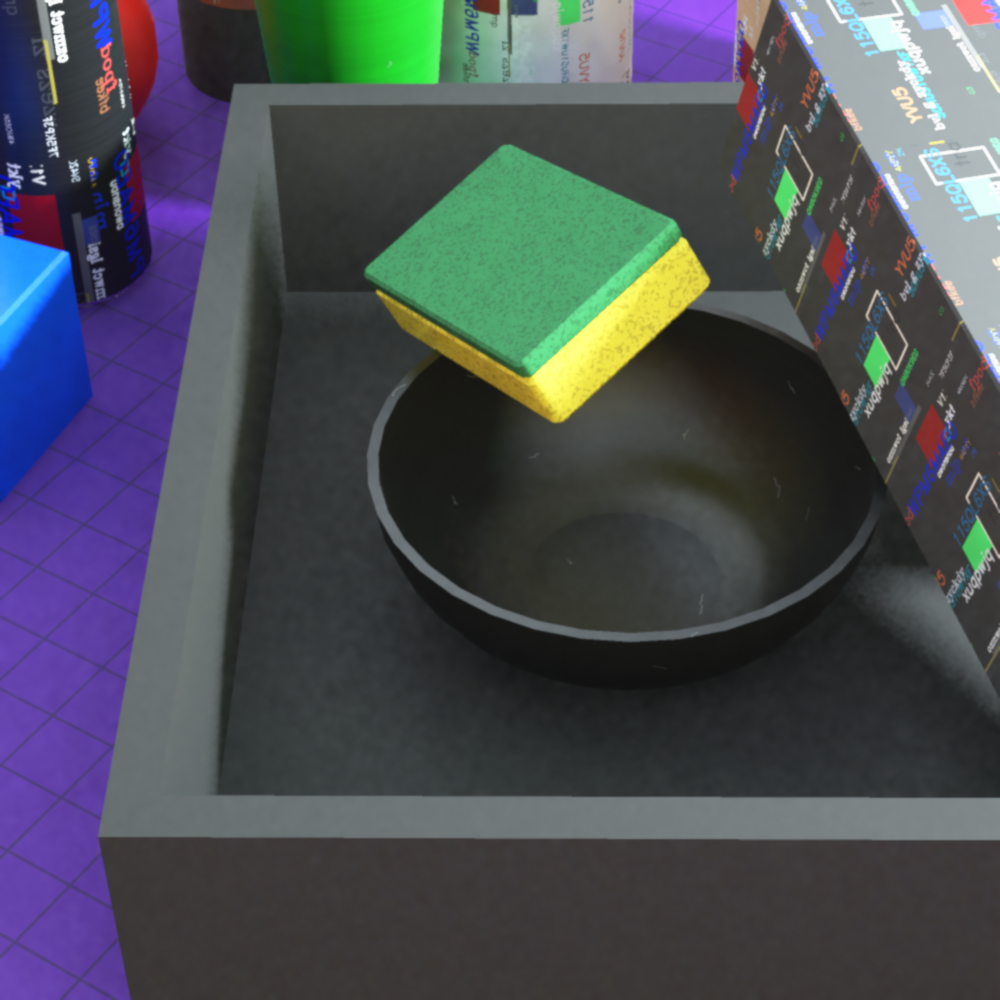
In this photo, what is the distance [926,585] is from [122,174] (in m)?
0.283

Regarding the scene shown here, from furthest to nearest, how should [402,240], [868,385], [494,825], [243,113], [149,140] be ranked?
1. [149,140]
2. [243,113]
3. [402,240]
4. [868,385]
5. [494,825]

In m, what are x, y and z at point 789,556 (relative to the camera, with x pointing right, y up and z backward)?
(0.081, -0.016, -0.679)

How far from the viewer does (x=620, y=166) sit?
0.756m

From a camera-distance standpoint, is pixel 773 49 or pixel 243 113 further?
pixel 243 113

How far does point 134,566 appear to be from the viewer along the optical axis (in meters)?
0.702

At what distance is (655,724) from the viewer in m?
0.649

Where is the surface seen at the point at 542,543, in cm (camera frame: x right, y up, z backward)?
(1.2, -1.2, -69.6)

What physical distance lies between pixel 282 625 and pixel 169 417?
0.337 feet

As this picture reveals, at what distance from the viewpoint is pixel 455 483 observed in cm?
69.4

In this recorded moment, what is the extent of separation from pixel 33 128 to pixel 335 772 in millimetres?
232

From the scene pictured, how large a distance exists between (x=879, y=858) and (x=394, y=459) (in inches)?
7.92

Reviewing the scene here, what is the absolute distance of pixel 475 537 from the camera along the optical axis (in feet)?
2.265

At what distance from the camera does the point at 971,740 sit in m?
0.643

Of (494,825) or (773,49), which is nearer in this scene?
(494,825)

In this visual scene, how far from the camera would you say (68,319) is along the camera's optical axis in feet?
2.394

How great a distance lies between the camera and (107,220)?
770 mm
